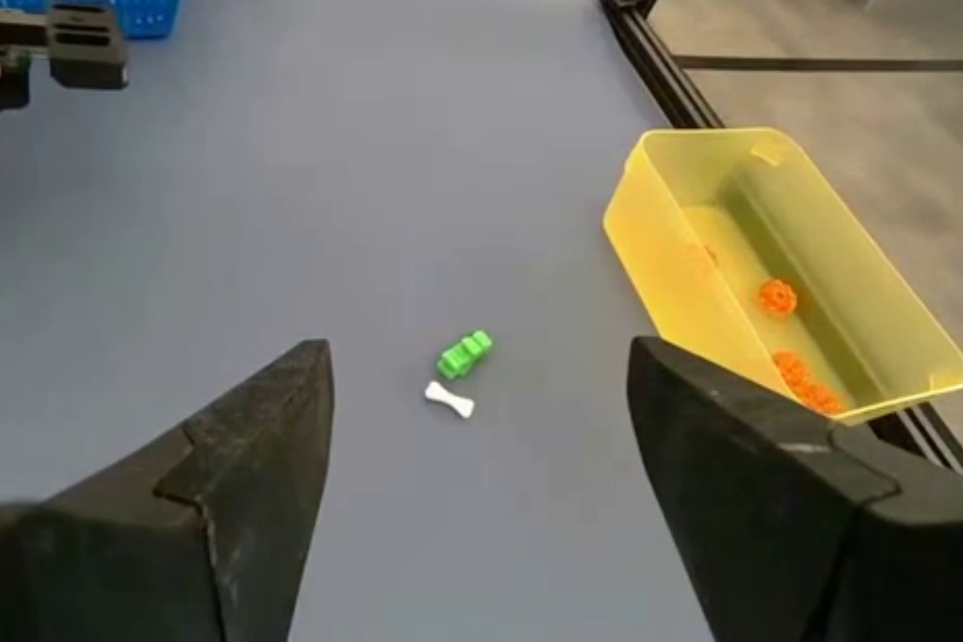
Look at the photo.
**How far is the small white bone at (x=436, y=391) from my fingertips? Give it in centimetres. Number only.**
23.1

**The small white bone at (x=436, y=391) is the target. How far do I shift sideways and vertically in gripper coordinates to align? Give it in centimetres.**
right 0.2, down 12.1

